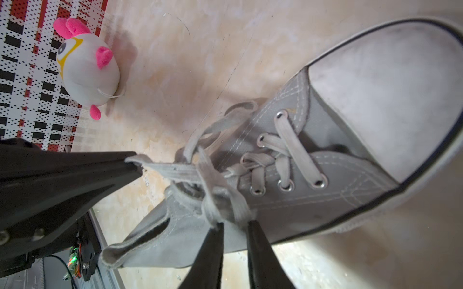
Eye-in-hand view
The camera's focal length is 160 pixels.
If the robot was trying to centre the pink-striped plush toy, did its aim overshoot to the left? no
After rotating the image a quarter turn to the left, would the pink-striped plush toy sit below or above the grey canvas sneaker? below
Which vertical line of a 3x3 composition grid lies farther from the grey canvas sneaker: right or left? left
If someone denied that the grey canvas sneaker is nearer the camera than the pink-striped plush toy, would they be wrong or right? wrong
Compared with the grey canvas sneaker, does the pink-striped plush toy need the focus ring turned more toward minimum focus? no
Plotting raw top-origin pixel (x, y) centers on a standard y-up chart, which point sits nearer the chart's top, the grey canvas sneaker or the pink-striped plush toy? the grey canvas sneaker
